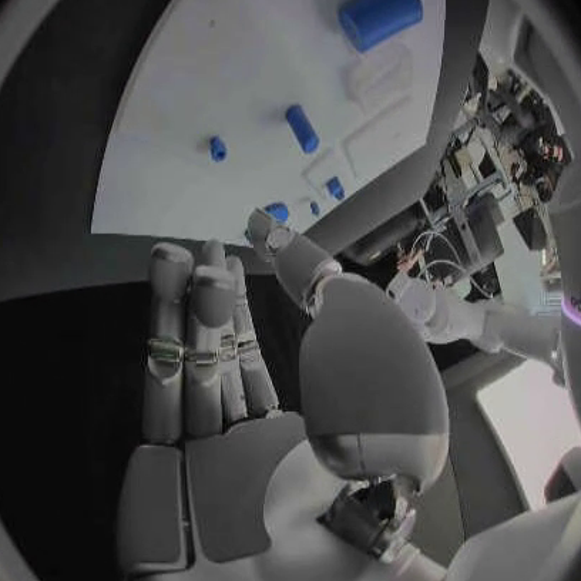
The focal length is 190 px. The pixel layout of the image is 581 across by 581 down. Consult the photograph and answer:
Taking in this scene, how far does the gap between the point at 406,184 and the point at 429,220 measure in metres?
0.869

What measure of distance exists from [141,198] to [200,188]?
2.52 inches

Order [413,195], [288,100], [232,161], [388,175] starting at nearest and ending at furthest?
[288,100] < [232,161] < [388,175] < [413,195]

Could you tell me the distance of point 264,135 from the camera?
172 mm

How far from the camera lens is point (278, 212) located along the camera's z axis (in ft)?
0.963

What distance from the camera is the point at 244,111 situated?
13.7 centimetres

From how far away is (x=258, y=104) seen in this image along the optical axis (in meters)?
0.138

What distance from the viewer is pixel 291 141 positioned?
195 mm

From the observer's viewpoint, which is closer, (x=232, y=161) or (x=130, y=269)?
(x=232, y=161)

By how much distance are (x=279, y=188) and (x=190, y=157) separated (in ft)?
0.456

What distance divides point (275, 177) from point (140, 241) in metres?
0.192

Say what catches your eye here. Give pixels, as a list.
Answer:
- blue cylinder (380, 16)

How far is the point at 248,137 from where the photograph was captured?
0.538ft

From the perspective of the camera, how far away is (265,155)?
0.197 metres

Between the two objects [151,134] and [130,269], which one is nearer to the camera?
[151,134]

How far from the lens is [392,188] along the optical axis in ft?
1.469

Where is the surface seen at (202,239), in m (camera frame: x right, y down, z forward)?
(-0.135, -0.064, 0.276)

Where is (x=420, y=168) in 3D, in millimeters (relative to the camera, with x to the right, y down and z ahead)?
(339, -257, 401)
